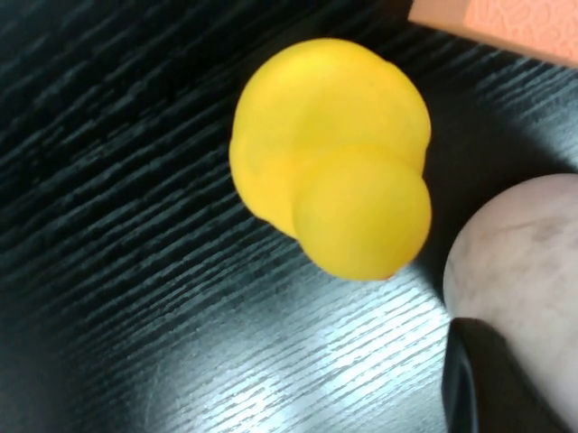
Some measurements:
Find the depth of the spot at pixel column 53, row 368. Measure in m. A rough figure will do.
0.15 metres
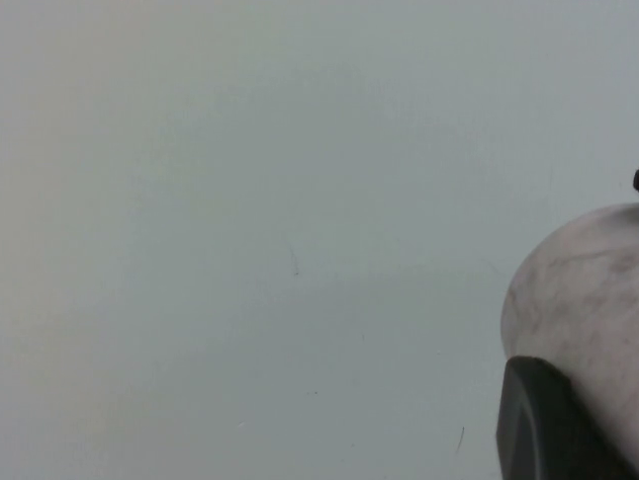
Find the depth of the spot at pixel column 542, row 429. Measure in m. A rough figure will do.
0.09 metres
